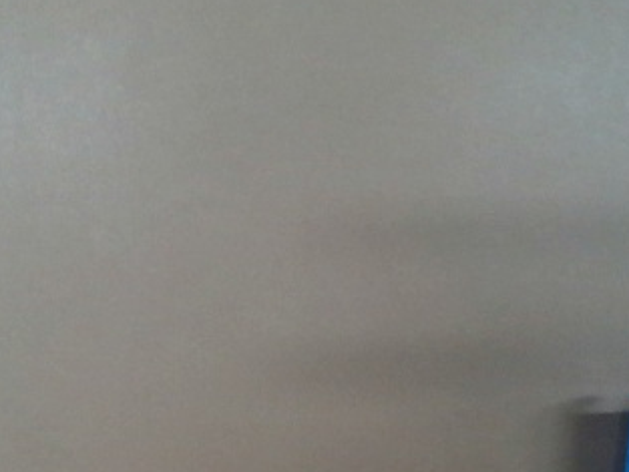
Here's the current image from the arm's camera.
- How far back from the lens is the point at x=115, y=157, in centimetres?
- 54 centimetres
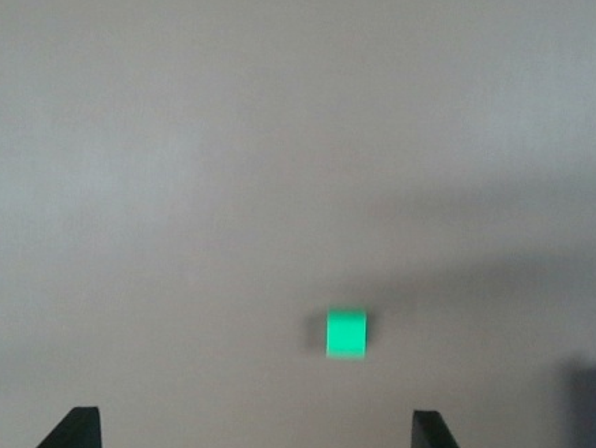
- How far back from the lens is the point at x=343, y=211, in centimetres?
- 50 centimetres
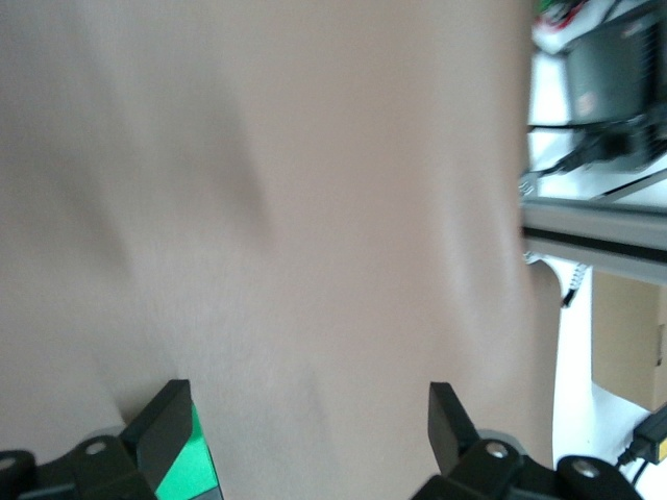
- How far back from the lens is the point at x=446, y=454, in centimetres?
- 12 centimetres
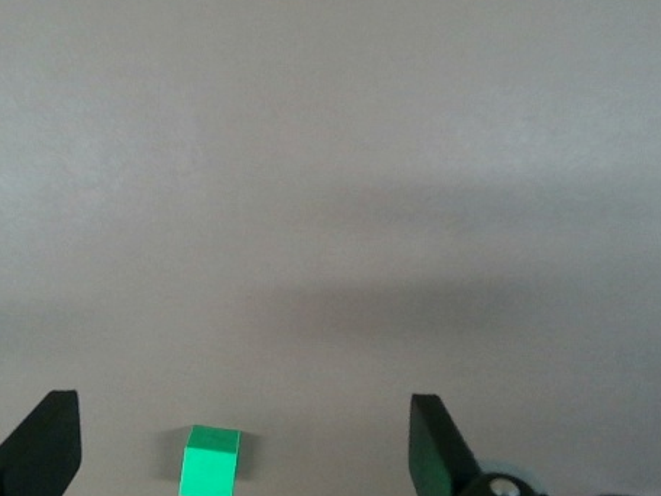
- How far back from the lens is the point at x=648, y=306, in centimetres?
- 43 centimetres
